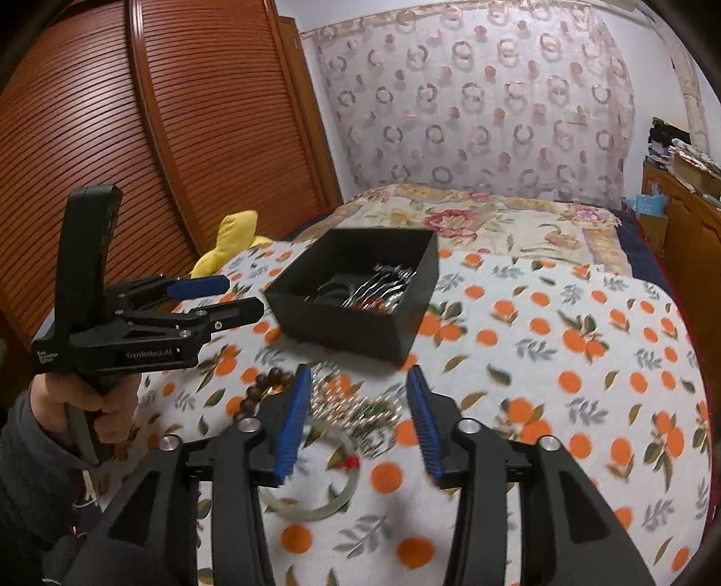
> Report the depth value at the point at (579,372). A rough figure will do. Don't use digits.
sixteen centimetres
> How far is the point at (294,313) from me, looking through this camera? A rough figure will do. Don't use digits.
twenty-four centimetres
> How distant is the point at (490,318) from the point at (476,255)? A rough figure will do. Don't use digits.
eleven centimetres
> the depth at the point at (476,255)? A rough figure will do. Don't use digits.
thirty-one centimetres
